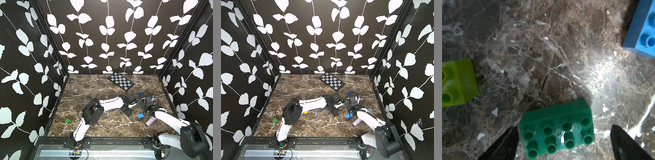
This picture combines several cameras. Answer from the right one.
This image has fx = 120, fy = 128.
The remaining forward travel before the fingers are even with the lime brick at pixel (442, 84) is 0.7 cm.
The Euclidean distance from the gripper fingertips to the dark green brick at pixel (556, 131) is 0.9 cm.
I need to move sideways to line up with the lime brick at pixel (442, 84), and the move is 8.8 cm left.
